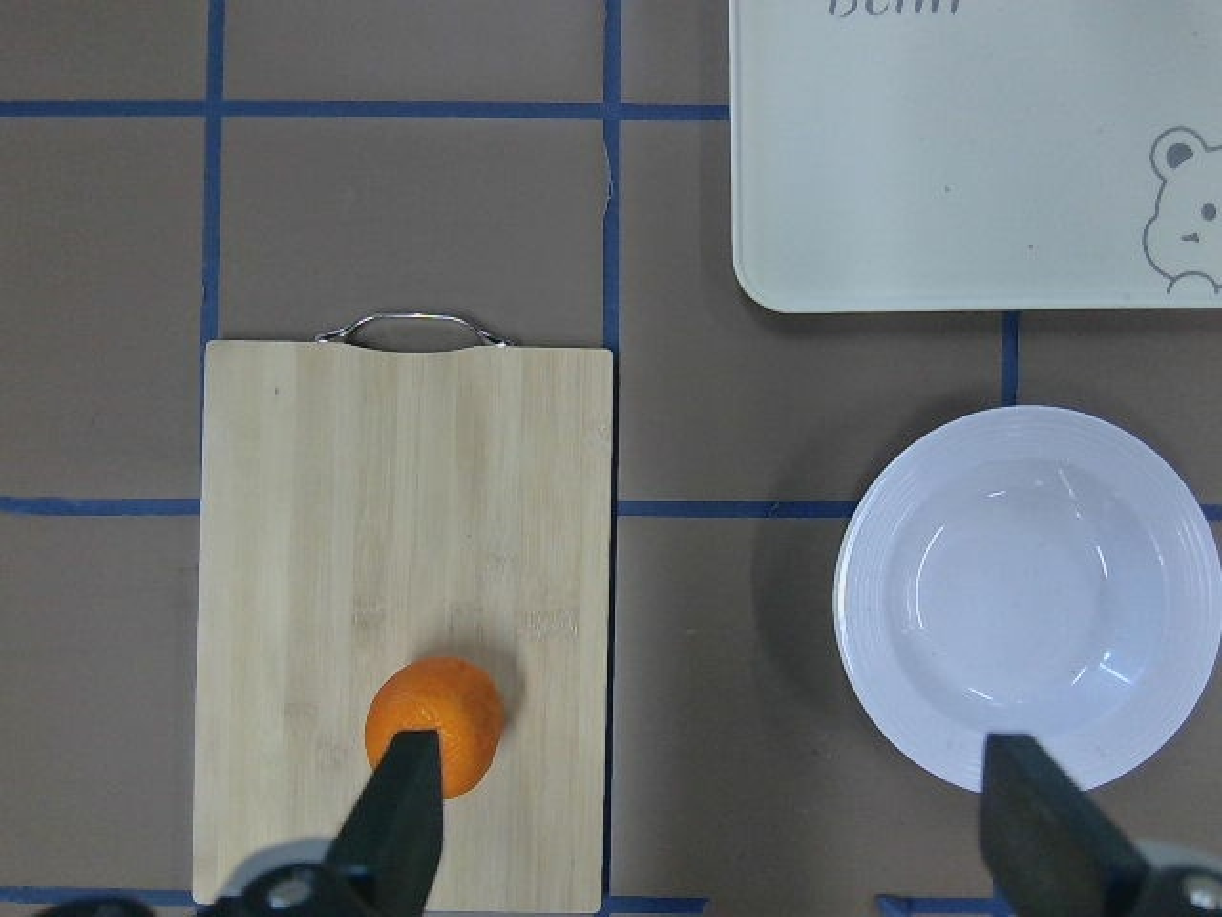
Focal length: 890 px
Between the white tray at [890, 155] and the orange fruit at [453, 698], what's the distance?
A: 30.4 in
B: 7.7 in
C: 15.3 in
C

